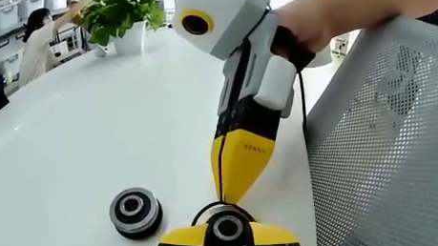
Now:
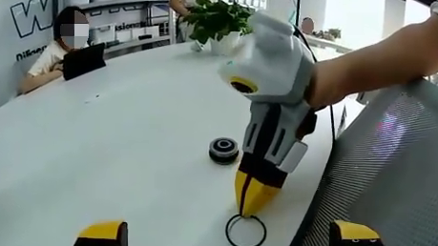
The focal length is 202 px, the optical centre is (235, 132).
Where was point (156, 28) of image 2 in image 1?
[63, 43]
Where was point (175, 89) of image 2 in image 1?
[69, 112]
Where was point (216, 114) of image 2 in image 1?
[118, 139]
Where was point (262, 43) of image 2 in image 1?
moved
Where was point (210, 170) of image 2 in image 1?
out of view
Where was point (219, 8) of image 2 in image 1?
out of view
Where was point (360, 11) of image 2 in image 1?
out of view
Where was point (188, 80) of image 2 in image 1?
[86, 95]
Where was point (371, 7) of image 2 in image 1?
out of view
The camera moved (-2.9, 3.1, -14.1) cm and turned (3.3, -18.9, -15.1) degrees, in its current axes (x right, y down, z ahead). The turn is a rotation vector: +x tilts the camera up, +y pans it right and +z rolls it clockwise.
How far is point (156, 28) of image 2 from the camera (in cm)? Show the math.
Match in image 1: (63, 43)
Lens distortion: too large to triangulate
Depth ≈ 238.9 cm
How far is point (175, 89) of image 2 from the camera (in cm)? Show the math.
Match in image 1: (69, 112)
Lens distortion: too large to triangulate
Depth ≈ 52.7 cm
